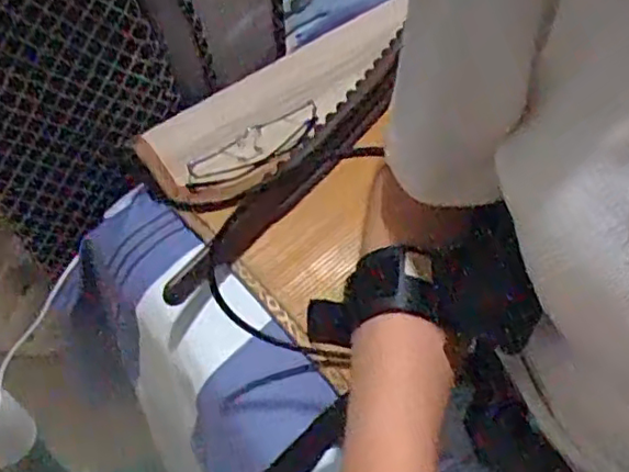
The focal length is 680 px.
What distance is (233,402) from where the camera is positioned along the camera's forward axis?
1.650 ft

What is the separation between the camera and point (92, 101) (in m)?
0.570

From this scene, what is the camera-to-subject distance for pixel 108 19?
52.6 centimetres

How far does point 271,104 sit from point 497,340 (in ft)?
1.263

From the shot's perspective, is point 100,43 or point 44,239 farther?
point 44,239

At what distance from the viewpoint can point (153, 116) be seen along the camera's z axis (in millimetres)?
622

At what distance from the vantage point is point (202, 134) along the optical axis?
59.7 centimetres

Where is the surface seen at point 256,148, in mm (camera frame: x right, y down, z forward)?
(-51, -76, 596)

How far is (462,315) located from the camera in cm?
30.4

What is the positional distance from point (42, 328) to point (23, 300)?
1.402ft

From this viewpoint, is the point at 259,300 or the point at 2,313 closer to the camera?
the point at 259,300

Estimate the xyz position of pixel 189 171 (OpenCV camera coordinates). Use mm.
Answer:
(-105, -54, 571)

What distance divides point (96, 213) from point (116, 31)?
18.2 centimetres

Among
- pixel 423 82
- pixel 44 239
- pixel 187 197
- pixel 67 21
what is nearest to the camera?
pixel 423 82

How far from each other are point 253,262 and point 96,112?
19.4cm

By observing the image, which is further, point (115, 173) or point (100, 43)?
point (115, 173)

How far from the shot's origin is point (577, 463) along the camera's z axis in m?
0.291

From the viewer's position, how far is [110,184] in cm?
63.1

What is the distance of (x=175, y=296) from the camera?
0.504 metres

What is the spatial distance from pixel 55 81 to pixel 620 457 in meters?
0.465

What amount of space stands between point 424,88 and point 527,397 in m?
0.140

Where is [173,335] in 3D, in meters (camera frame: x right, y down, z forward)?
(-0.110, 0.078, 0.529)

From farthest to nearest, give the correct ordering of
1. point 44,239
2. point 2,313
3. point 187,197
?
point 2,313
point 44,239
point 187,197
